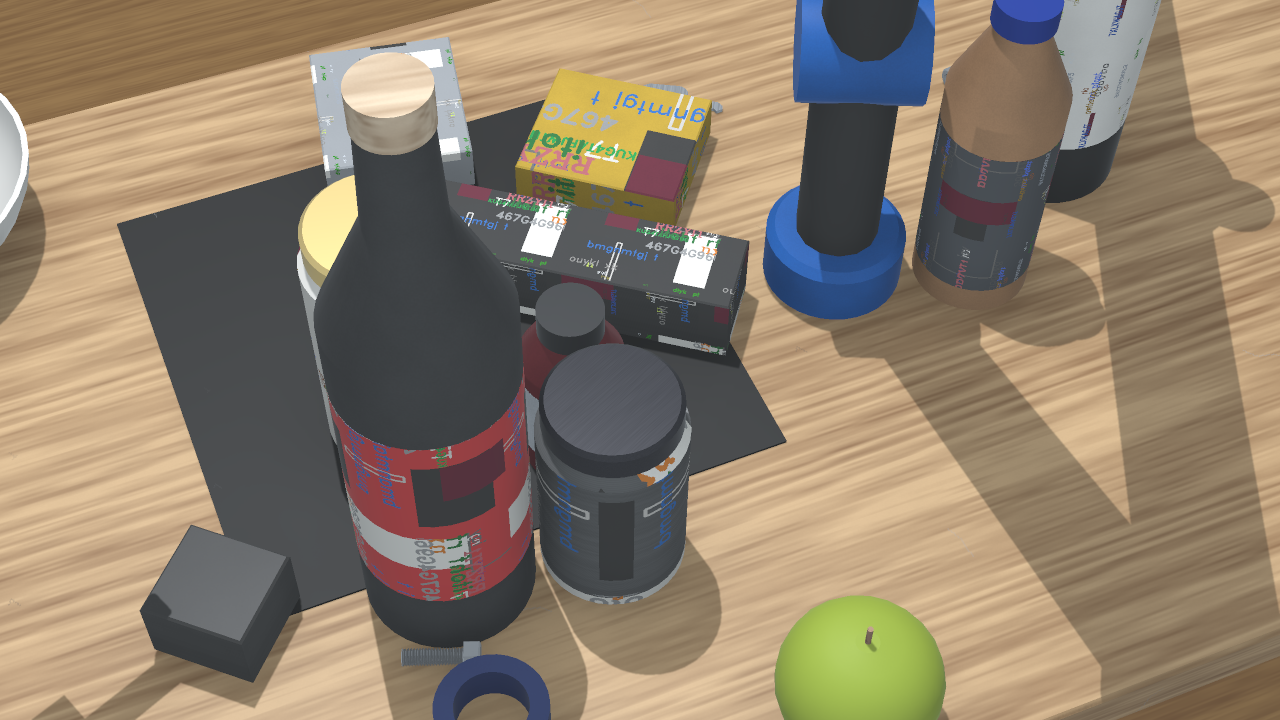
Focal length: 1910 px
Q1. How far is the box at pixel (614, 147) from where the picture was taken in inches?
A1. 38.6in

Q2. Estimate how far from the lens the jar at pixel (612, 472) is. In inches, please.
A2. 30.0in

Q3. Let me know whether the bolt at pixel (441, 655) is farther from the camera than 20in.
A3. Yes

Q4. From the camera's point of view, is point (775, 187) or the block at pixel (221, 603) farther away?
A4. Point (775, 187)

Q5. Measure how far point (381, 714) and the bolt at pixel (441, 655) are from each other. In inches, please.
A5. 1.4in

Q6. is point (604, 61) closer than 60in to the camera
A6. Yes

